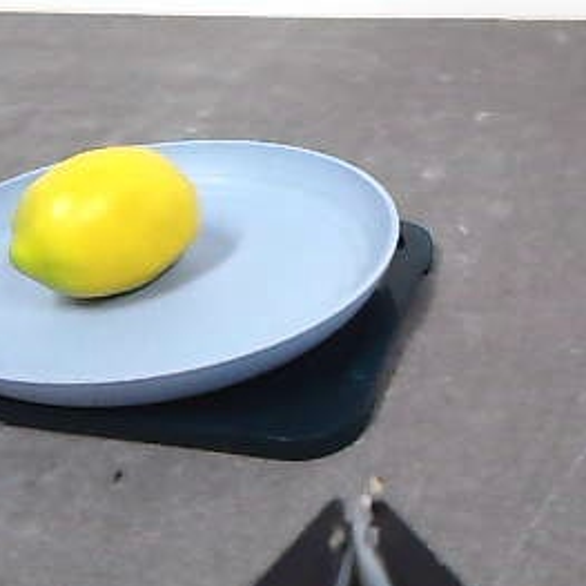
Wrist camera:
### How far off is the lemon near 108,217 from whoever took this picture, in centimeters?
Its depth is about 37.7 centimeters.

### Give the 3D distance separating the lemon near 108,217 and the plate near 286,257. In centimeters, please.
approx 7.9 centimeters

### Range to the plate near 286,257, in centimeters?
Roughly 42.3 centimeters.

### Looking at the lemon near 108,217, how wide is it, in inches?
Looks like 2.8 inches.

